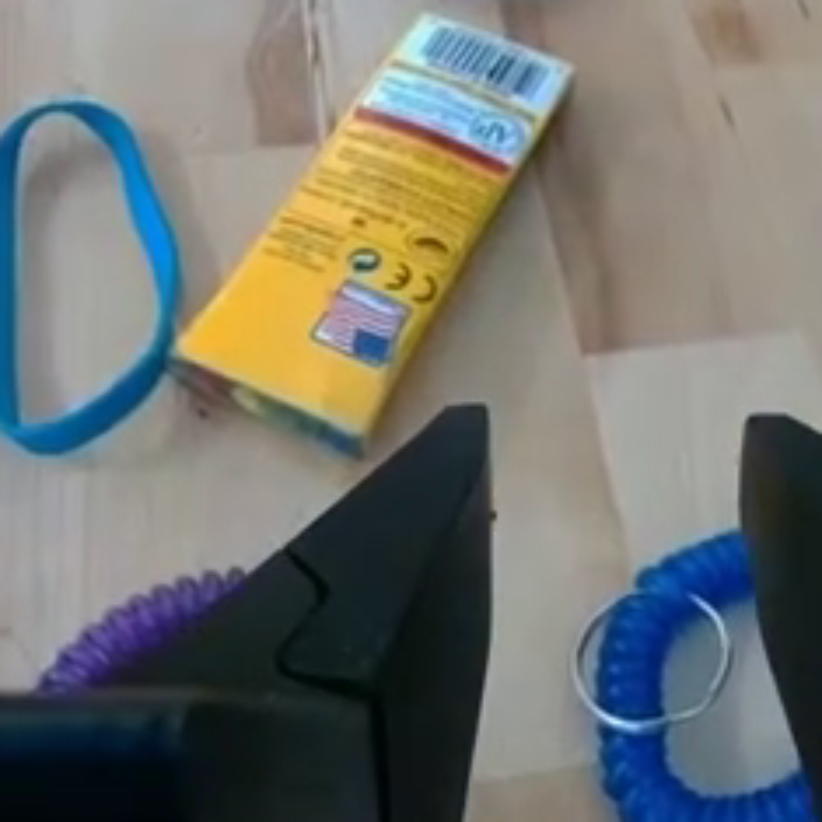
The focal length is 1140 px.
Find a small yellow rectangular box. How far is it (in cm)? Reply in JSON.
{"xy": [299, 344], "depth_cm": 19.1}
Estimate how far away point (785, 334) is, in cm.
21.6
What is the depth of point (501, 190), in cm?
21.6
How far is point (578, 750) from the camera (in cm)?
17.1
